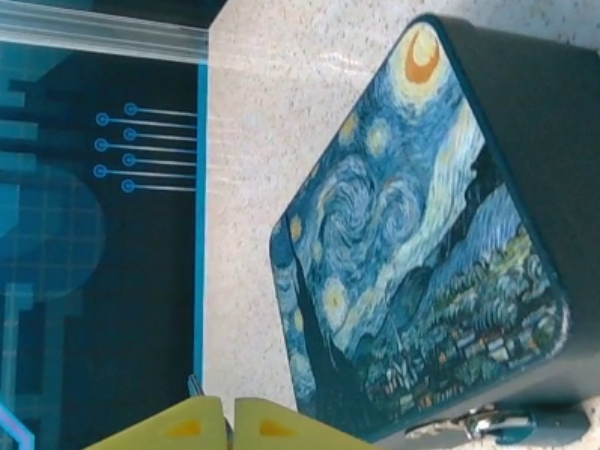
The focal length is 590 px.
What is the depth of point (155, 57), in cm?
84.2
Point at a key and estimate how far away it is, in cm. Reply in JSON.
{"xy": [193, 384], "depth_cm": 77.8}
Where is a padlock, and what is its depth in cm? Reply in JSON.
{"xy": [531, 425], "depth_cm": 21.6}
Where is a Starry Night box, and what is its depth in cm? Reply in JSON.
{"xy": [448, 250], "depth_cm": 19.2}
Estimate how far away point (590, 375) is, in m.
0.177
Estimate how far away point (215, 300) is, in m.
0.699
